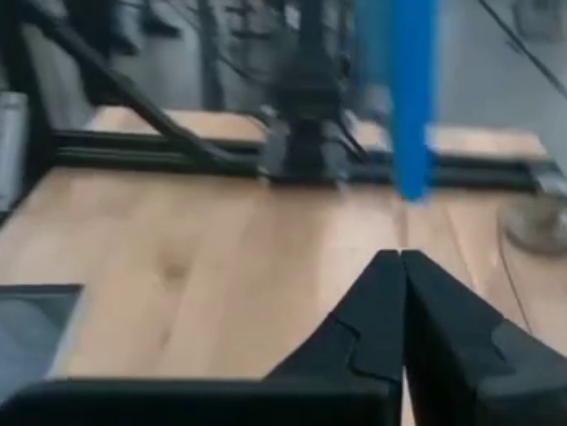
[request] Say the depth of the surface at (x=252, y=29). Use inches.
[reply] Around 116.8 in
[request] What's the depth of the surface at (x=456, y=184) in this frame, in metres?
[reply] Around 0.736 m
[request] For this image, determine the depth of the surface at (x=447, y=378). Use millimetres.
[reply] Around 69 mm
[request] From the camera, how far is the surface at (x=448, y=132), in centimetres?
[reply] Around 86.2 cm
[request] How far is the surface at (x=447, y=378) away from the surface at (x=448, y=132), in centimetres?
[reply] Around 85.1 cm
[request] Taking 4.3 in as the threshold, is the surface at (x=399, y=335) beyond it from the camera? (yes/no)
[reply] No
